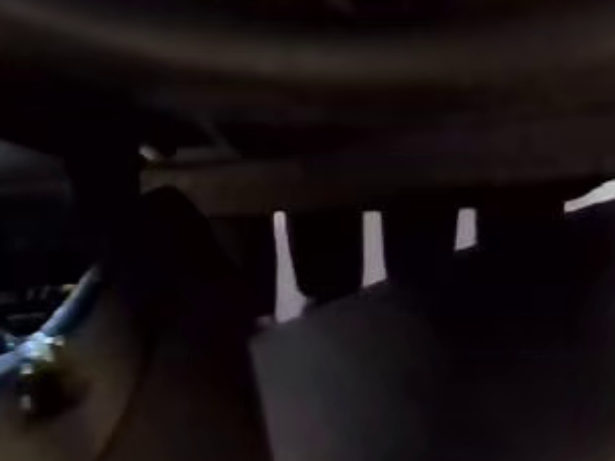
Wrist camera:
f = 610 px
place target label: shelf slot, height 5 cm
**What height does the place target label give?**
5 cm

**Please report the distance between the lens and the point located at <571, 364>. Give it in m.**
0.096

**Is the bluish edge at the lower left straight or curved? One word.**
Curved

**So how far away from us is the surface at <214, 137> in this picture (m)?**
0.068

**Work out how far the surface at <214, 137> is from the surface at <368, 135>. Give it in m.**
0.017

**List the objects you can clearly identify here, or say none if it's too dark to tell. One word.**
None

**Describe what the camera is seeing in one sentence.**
A very dark, blurry close-up with shadowy shapes, a few pale vertical gaps near the middle and right, and a curved bluish edge at lower left.

